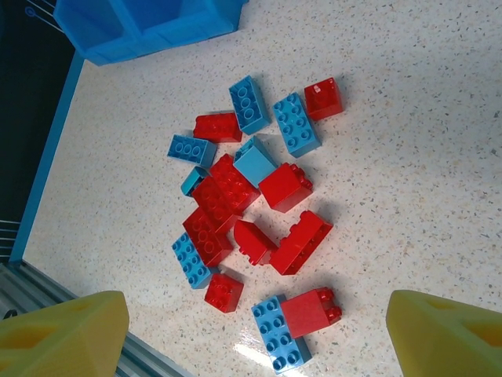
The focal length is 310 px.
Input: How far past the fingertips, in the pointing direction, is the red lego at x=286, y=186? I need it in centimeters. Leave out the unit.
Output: 20
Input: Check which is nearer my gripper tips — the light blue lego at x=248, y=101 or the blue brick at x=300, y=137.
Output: blue brick
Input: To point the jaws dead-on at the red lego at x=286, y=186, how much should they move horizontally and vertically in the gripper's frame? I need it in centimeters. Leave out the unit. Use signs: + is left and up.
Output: [-3, -6]
